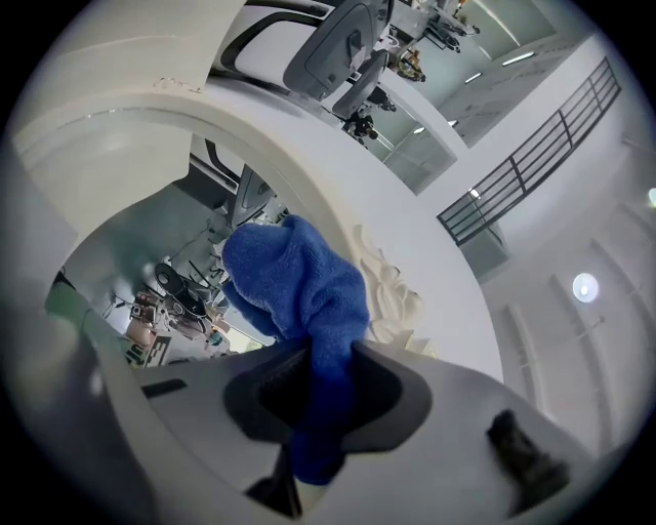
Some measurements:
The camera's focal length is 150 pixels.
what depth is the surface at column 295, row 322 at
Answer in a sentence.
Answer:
It's 9.8 centimetres away.
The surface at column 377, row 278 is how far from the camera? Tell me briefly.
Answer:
Roughly 14.2 centimetres from the viewpoint.
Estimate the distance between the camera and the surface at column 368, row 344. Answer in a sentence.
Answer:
I'd estimate 8.9 centimetres.
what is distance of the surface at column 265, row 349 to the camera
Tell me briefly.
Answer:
Depth: 7.8 centimetres.
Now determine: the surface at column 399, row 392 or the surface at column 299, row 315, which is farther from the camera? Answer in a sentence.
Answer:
The surface at column 299, row 315 is the farther one.
